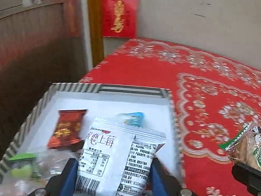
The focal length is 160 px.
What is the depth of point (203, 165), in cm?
20.1
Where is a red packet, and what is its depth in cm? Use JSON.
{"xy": [68, 129], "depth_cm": 22.2}
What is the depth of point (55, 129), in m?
0.229
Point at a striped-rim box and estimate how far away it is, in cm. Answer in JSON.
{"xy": [109, 91], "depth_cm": 29.2}
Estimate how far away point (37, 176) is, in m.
0.151
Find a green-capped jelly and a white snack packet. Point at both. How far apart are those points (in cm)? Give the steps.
Green-capped jelly: pixel (23, 165), depth ≈ 16.7 cm
White snack packet: pixel (117, 162), depth ≈ 10.8 cm
Gap across the image ≈ 11.3 cm
Depth gap = 16.7 - 10.8 = 5.9 cm
Total distance = √(gap across the image² + depth gap²) = √(11.3² + 5.9²) = 12.7 cm
